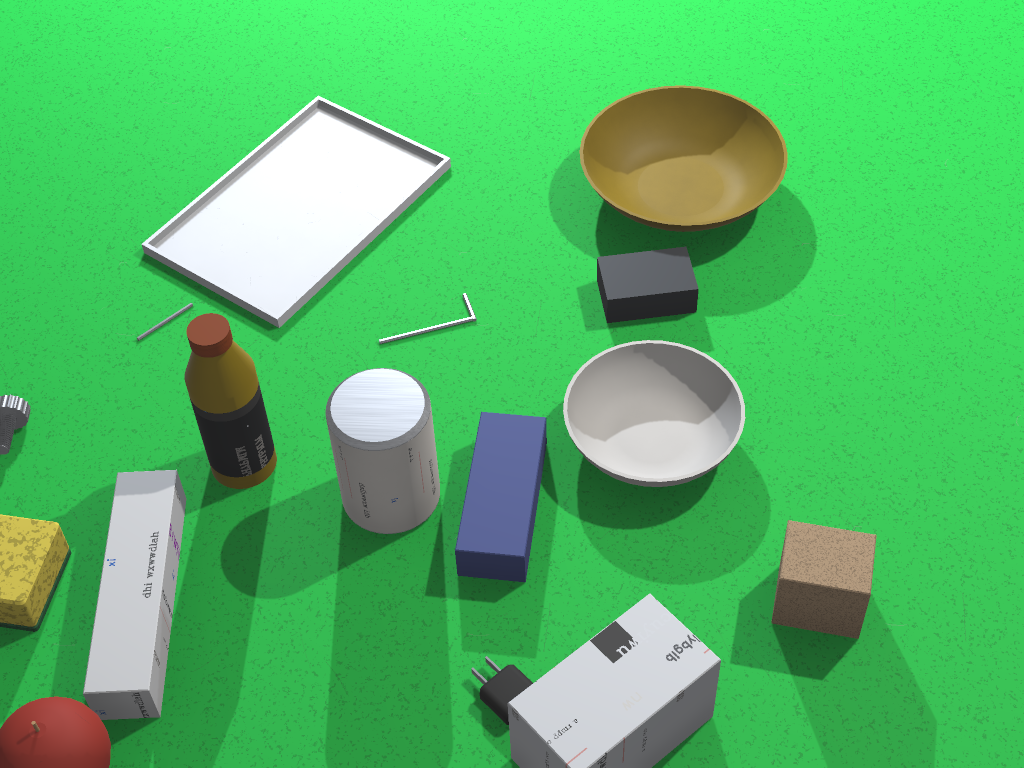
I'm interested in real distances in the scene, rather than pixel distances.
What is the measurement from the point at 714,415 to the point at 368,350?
0.286m

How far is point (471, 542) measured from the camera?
1.106 meters

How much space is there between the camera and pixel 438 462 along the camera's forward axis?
1195 mm

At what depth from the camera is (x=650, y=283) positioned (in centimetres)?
126.9

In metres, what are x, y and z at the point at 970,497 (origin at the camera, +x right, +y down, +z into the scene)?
(0.341, 0.084, 1.159)

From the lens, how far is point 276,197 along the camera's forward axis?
1.384 metres

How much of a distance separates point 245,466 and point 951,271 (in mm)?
605

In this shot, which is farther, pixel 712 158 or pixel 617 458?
pixel 712 158

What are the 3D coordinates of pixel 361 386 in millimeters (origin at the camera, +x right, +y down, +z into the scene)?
(-106, 2, 1102)

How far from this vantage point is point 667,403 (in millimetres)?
1220

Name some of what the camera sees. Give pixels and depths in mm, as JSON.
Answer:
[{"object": "bowl", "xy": [683, 157], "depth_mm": 1400}, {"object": "can", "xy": [384, 449], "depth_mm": 1071}]

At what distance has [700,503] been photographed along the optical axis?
1.163m

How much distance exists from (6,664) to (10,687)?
0.063ft

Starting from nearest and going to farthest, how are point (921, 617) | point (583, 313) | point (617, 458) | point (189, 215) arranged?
point (921, 617) < point (617, 458) < point (583, 313) < point (189, 215)

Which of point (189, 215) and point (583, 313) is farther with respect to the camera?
point (189, 215)

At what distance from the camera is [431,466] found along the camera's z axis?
44.24 inches

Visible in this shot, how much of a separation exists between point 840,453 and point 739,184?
0.975 feet

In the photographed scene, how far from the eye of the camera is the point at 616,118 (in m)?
1.393
